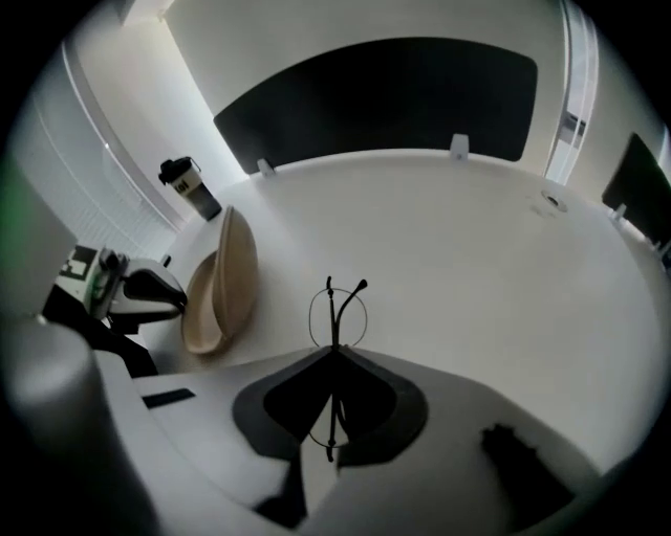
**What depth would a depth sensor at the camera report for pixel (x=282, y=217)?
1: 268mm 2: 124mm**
1: 268mm

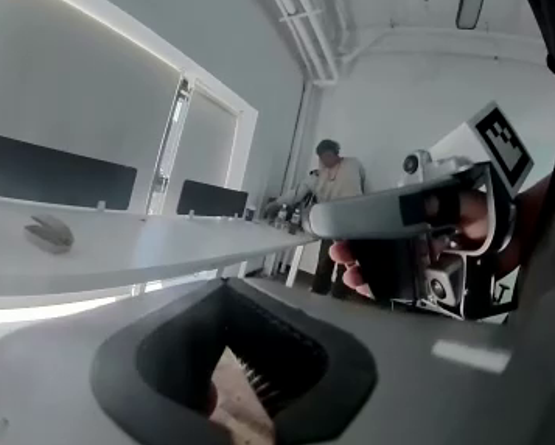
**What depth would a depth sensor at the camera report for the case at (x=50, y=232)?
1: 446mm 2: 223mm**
1: 446mm

